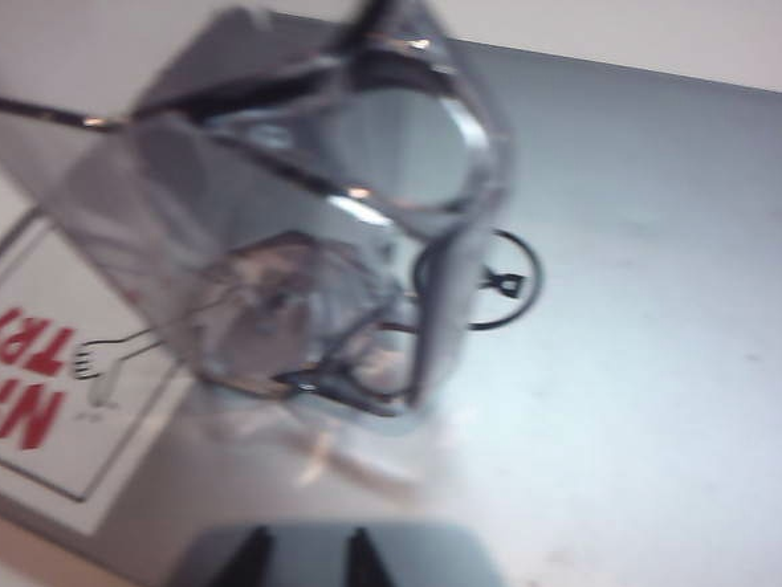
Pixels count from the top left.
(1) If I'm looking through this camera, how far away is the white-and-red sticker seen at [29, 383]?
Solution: Its depth is about 17.9 cm.
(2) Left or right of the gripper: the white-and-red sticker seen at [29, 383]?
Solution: Pretty sure it's left.
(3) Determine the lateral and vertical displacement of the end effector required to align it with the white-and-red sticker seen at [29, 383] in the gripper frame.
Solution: Go 9.3 cm to the left and 2.9 cm down.
